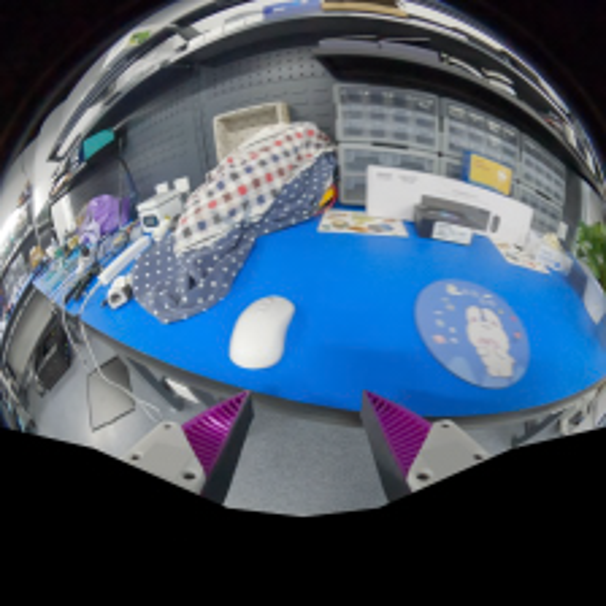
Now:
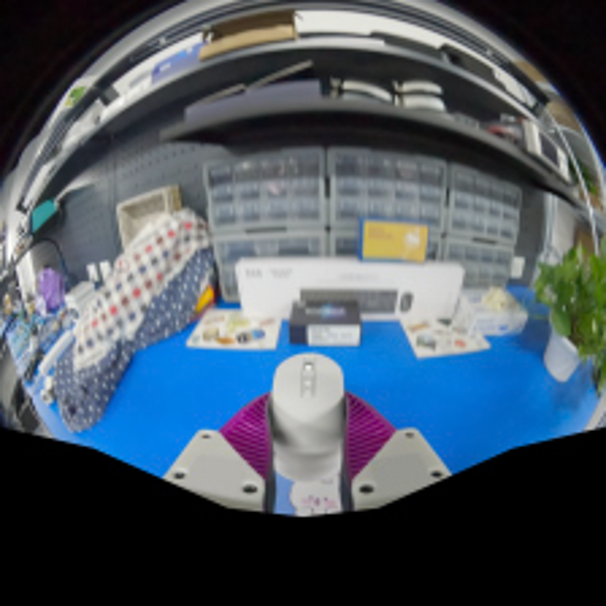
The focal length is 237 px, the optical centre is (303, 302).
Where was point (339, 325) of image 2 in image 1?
[458, 225]
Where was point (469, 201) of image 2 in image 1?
[533, 162]
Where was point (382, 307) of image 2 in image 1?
[478, 223]
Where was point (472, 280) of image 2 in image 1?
[534, 223]
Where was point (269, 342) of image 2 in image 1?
[400, 232]
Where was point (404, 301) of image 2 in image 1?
[493, 223]
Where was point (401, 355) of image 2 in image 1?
[497, 261]
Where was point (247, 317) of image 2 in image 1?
[370, 216]
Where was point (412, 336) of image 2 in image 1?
[502, 250]
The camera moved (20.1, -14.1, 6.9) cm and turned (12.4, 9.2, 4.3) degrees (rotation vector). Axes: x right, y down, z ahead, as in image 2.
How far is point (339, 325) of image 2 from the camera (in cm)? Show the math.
Match in image 1: (458, 225)
Lens distortion: too large to triangulate
Depth ~ 45.1 cm
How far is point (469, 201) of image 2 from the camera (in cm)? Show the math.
Match in image 1: (533, 162)
Lens distortion: too large to triangulate
Depth ~ 42.9 cm
